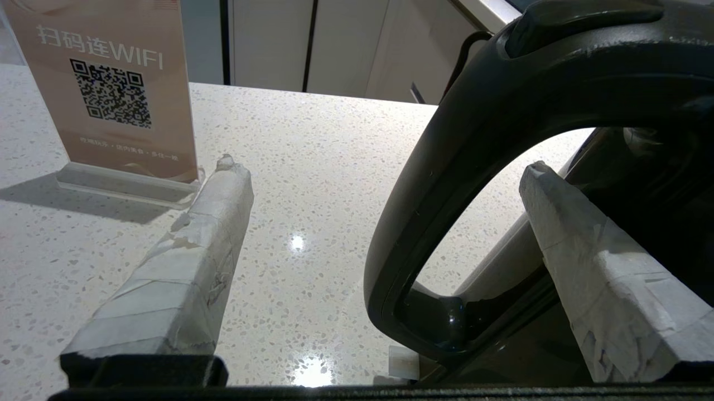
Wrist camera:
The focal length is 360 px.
Q1. Who is nearer to the camera, the surface at 324,63 or the surface at 8,137?
A1. The surface at 8,137

Q2. At what distance from the camera does the surface at 281,297 appear?
A2. 0.250 m

Q3. whether the surface at 203,277 is farther from the viewer than the surface at 235,380
Yes or no?
A3. No

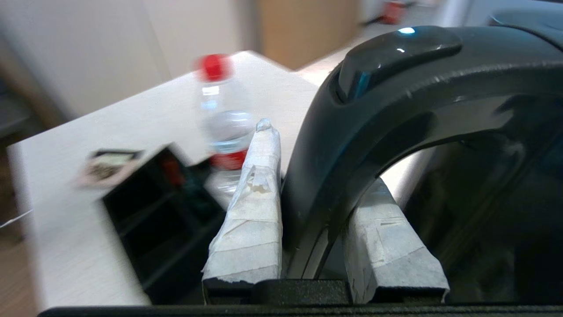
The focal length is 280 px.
Q4. Who is nearer to the camera, the surface at 174,90 or the surface at 237,22?
A4. The surface at 174,90

Q5. At what distance from the camera does the surface at 329,48 appear?
A5. 2.548 m

Q6. whether the surface at 199,41 is farther from the viewer than the surface at 122,219
Yes or no?
A6. Yes

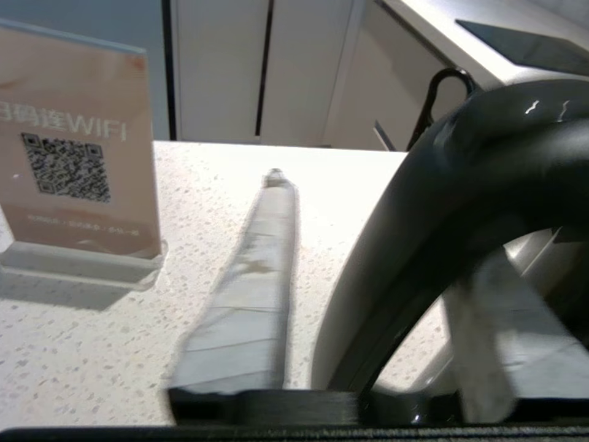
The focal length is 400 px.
Q7. Who is nearer to the camera, the surface at 130,228 or the surface at 217,247?
A7. The surface at 130,228

Q8. At what distance from the camera does the surface at 375,178 appear?
A8. 0.431 m

Q9. whether the surface at 73,376 is farther from the viewer than the surface at 279,53
Yes or no?
A9. No

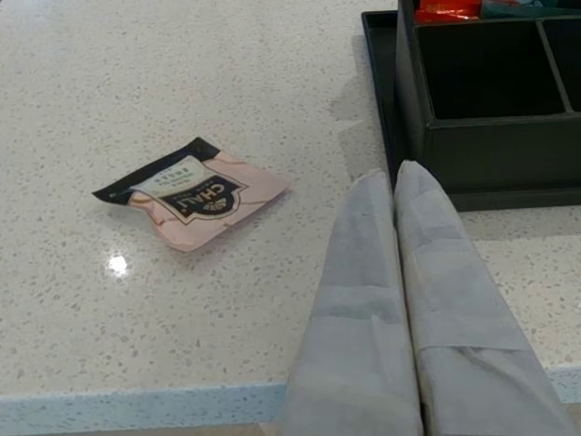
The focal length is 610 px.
Q10. Who is nearer to the camera, the surface at 276,193 or the surface at 207,127?
A10. The surface at 276,193

Q11. At what distance from the camera does the surface at 575,88 appear?
A11. 0.373 m

